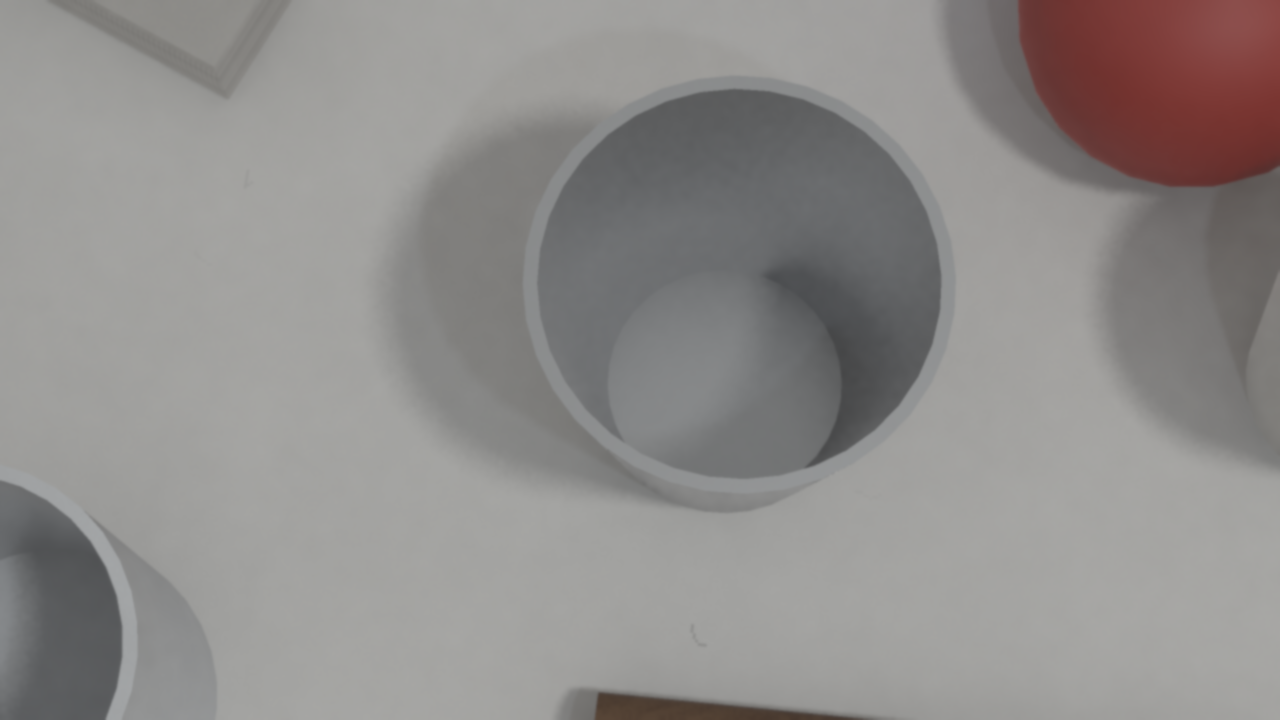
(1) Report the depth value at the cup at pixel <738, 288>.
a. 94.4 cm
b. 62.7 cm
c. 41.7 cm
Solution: b
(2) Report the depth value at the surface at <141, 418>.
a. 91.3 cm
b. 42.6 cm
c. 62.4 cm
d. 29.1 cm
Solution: c
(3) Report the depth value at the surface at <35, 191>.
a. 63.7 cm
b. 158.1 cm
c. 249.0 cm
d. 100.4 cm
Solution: a
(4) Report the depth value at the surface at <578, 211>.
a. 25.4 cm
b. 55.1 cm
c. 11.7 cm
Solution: b
